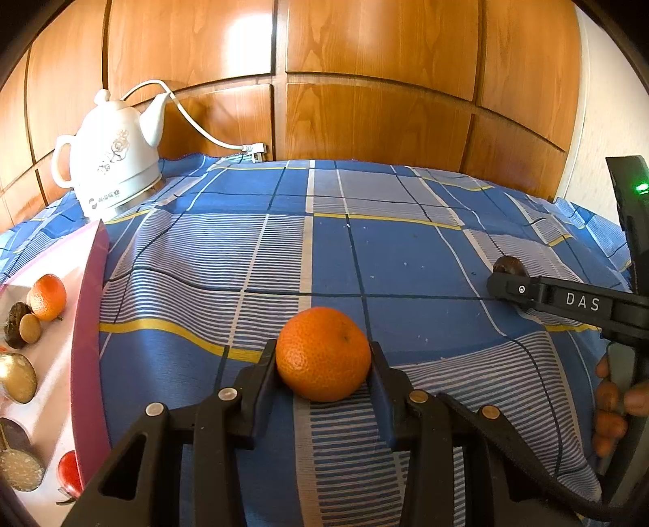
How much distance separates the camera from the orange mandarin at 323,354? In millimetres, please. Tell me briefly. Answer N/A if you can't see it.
90 millimeters from the camera.
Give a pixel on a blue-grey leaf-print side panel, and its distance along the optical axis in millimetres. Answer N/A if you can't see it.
N/A
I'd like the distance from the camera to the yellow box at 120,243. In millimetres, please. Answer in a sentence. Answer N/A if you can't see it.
N/A
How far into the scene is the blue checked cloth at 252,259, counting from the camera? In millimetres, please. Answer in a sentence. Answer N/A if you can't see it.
The camera is 180 millimeters from the blue checked cloth at 252,259.
